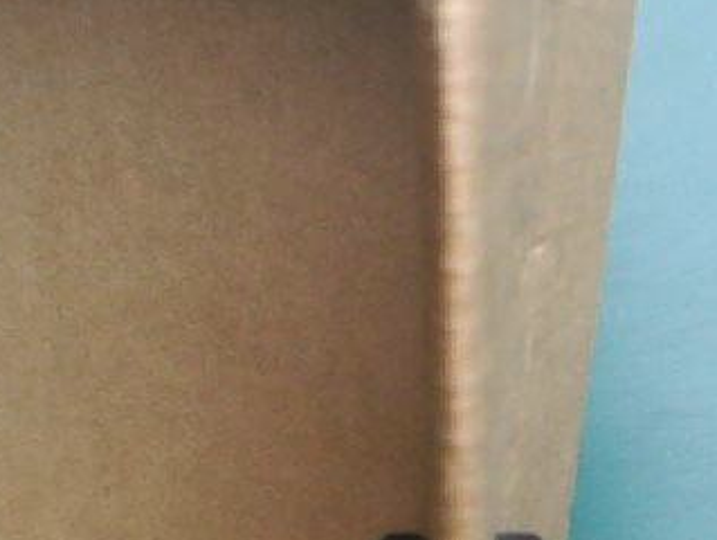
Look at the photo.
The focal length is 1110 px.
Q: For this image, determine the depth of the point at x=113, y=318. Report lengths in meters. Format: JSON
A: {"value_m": 0.216}
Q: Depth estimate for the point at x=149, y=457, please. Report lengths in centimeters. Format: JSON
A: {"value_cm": 21.9}
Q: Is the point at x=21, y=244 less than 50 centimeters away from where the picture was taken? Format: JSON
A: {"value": true}
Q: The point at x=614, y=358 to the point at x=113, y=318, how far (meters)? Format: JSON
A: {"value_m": 0.126}
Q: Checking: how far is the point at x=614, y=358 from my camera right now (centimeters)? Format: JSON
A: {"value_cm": 27.4}
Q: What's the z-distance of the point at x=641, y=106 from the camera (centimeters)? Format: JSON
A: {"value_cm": 27.7}
